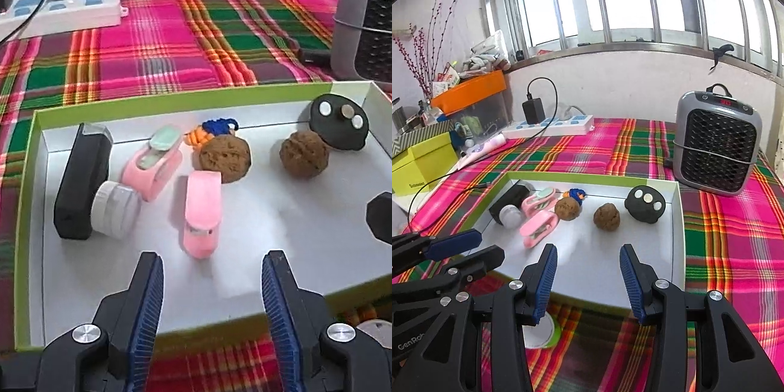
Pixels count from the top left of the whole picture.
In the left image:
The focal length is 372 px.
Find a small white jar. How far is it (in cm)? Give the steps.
Position in the image: (115, 203)
Edge pixels: (106, 236), (123, 185)
Apparent size = √((123 - 106)² + (236 - 185)²) = 54 px
Physical size ≈ 2.7 cm
Distance = focal length · physical size / apparent size = 372 · 2.7 / 54 = 18.6 cm
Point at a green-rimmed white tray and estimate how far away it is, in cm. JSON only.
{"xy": [187, 98], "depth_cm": 22.8}
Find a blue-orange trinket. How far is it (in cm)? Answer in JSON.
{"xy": [211, 131], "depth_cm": 23.1}
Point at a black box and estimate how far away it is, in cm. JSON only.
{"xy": [81, 180], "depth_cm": 18.0}
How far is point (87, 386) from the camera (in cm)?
6.6
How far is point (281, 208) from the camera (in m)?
0.211
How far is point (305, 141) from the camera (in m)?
0.216
